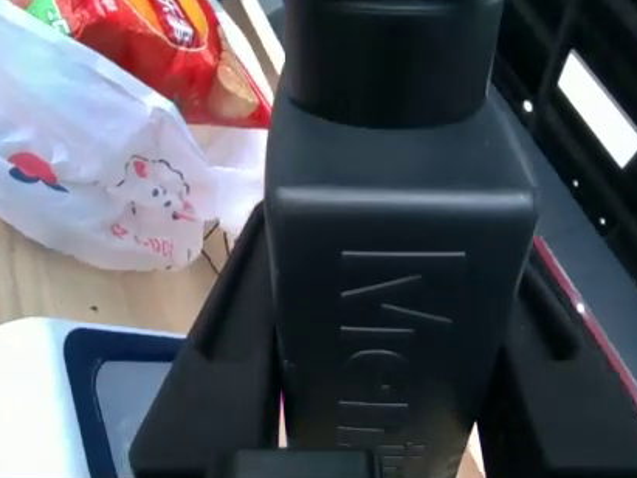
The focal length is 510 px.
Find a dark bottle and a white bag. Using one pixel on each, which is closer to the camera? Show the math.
Dark bottle: pixel (402, 216), depth ≈ 6.2 cm
White bag: pixel (61, 138), depth ≈ 24.4 cm
Compare the depths: 6.2 < 24.4
Answer: dark bottle
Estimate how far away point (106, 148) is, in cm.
25.5
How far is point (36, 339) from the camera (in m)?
0.154
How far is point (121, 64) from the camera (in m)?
0.303
